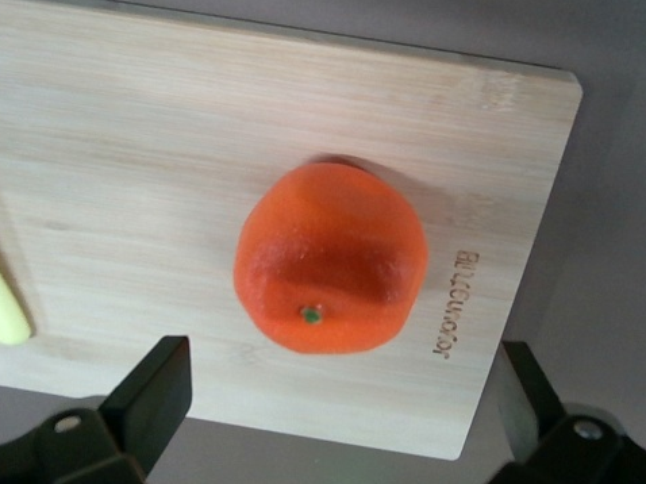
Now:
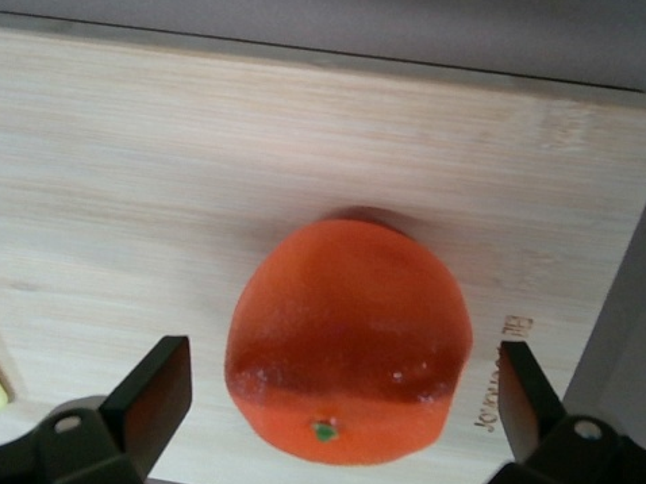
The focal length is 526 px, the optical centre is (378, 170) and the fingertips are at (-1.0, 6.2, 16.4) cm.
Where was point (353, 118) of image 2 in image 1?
[338, 82]
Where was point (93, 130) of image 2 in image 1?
[130, 89]
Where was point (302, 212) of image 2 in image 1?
[294, 160]
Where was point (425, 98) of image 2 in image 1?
[393, 67]
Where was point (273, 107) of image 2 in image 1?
[276, 72]
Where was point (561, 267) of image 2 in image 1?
[500, 208]
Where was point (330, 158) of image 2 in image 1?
[319, 115]
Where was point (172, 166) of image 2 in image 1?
[192, 120]
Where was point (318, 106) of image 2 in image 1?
[312, 72]
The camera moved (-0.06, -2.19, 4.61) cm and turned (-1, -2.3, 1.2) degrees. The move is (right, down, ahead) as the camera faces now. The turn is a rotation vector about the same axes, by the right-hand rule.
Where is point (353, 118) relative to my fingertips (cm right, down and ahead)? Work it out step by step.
Same point in image 1: (338, 82)
Lens distortion: small
Corrected for the turn = (338, 82) rotated by (1, 2.3, -1.2) degrees = (357, 73)
Parallax in y = 73 - 118 = -45 px
Pixels from centre = 73 - 170 = -97 px
Depth = (focal length * move down - pixels from centre * move ahead) / parallax = (526 * (-2.19) - (-97) * 4.61) / (-45) = (-1151.94 - (-447.17)) / (-45) = -704.77 / (-45) = 15.7 cm
Right of the camera = (x - centre x) * depth / focal length = (353 - 378) * 15.7 / 526 = -0.7 cm
Down from the camera = (y - centre y) * depth / focal length = (118 - 170) * 15.7 / 526 = -1.6 cm
Offset = (right, down, depth) - fingertips = (-0.7, -1.6, 15.7) - (-1.0, 6.2, 16.4) = (0.3, -7.8, -0.7) cm
Between the fingers? no
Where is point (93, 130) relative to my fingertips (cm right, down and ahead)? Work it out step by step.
Same point in image 1: (130, 89)
Lens distortion: small
Corrected for the turn = (130, 89) rotated by (1, 2.3, -1.2) degrees = (153, 86)
Parallax in x = 153 - 93 = 60 px
Pixels from centre = 153 - 378 = -225 px
Depth = (focal length * move right - pixels from centre * move ahead) / parallax = (526 * (-0.06) - (-225) * 4.61) / 60 = (-31.56 - (-1037.25)) / 60 = 1005.69 / 60 = 16.8 cm
Right of the camera = (x - centre x) * depth / focal length = (93 - 378) * 16.8 / 526 = -9.1 cm
Down from the camera = (y - centre y) * depth / focal length = (130 - 170) * 16.8 / 526 = -1.3 cm
Offset = (right, down, depth) - fingertips = (-9.1, -1.3, 16.8) - (-1.0, 6.2, 16.4) = (-8.1, -7.5, 0.4) cm
Between the fingers? no
